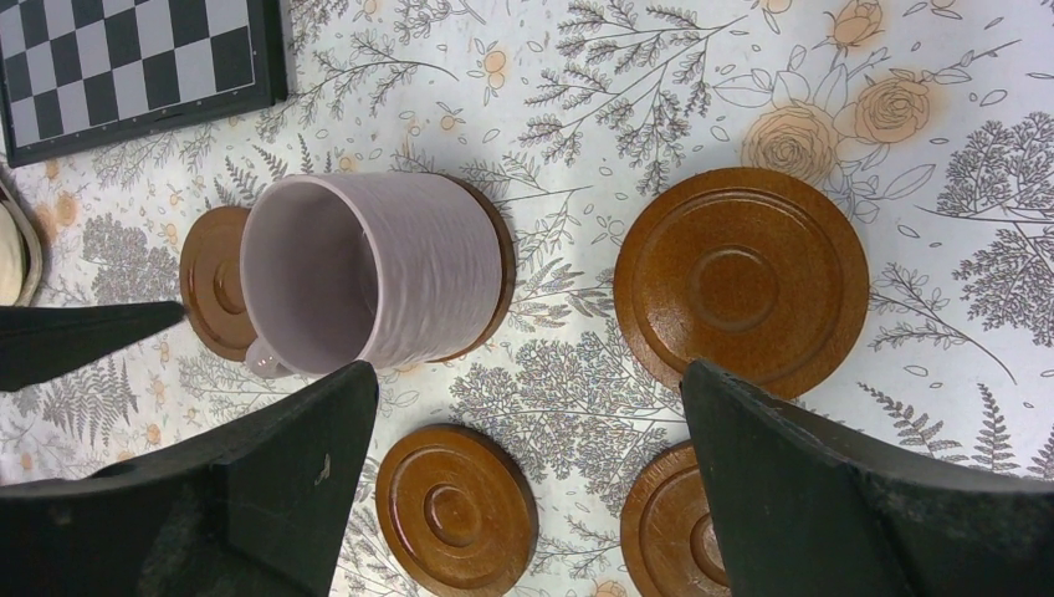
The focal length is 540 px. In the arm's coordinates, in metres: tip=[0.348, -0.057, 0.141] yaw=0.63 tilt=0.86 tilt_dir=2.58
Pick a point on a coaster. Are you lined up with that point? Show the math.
Coaster: at (741, 270)
Going straight down, the gripper lands at: (635, 319)
Error right in the picture ≈ 0.047 m
Error up in the picture ≈ 0.024 m
Picture right, in the arm's axes = (cos(yaw), sin(yaw)) = (cos(0.63), sin(0.63)) = (0.808, 0.589)
Picture up, in the arm's axes = (-sin(yaw), cos(yaw)) = (-0.589, 0.808)
Move = error right · picture right + error up · picture up = 0.047 · (0.808, 0.589) + 0.024 · (-0.589, 0.808) = (0.024, 0.047) m
New position = tip + move = (0.348, -0.057) + (0.024, 0.047) = (0.372, -0.010) m
Distance to move = √(0.024² + 0.047²) = 0.053 m
Lined up (within 0.02 m)? 0.053 ≥ 0.02, so no
